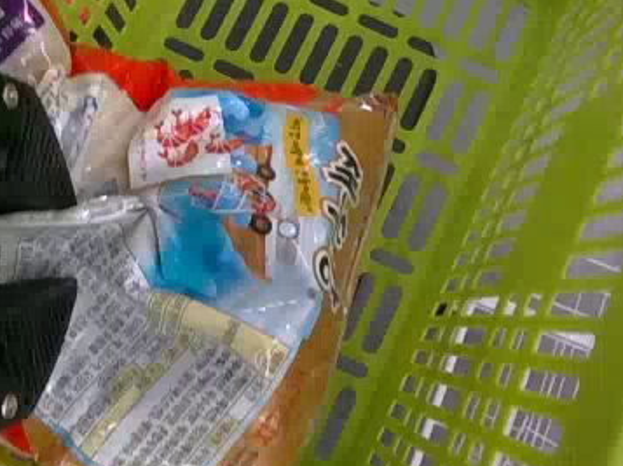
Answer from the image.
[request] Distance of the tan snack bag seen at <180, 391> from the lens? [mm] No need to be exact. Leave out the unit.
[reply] 182
